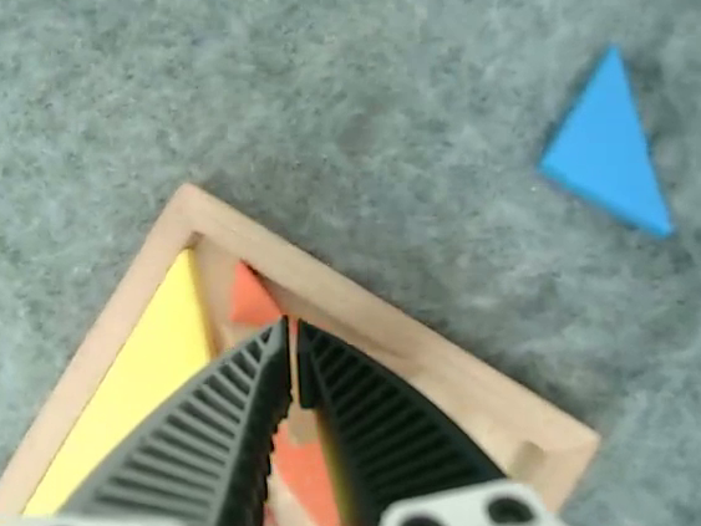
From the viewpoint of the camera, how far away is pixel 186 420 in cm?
9.2

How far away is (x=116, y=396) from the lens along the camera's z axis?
13.5 cm

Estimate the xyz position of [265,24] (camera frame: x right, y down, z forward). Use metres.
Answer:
(-0.021, -0.060, 0.142)

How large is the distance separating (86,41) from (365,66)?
0.239 ft

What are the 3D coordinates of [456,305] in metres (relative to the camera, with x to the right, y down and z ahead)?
(0.026, 0.010, 0.139)

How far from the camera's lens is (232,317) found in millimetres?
134

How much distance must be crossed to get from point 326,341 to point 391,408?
0.024m

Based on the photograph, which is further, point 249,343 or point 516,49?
point 516,49

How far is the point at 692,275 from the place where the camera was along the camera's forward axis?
0.421ft

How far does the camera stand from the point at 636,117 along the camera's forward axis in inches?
5.09

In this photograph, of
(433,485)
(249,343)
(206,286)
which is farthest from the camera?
(206,286)

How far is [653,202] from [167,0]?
12.7 centimetres

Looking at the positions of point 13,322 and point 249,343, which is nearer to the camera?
point 249,343

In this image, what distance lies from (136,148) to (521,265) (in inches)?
3.96

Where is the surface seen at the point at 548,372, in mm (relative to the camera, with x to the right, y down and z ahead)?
(46, 26, 134)

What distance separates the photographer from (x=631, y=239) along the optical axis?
0.132 metres

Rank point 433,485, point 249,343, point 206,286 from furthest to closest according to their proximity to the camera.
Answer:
point 206,286 → point 249,343 → point 433,485

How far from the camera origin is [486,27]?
0.138 m

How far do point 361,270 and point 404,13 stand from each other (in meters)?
0.064

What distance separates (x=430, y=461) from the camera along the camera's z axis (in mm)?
86

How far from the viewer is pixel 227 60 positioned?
14.3 cm

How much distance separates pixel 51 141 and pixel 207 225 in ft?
0.165

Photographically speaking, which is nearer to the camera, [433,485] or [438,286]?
[433,485]
